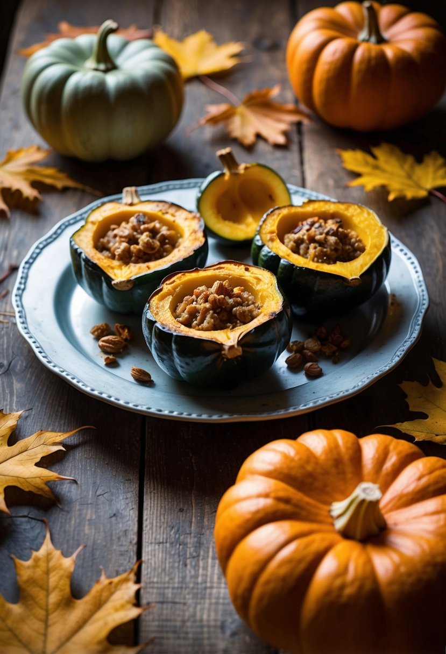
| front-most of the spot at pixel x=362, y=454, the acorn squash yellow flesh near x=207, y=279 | spot at pixel x=362, y=454 |
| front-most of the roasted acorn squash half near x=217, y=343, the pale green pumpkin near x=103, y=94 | roasted acorn squash half |
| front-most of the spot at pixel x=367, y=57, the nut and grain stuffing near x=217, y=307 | nut and grain stuffing near x=217, y=307 |
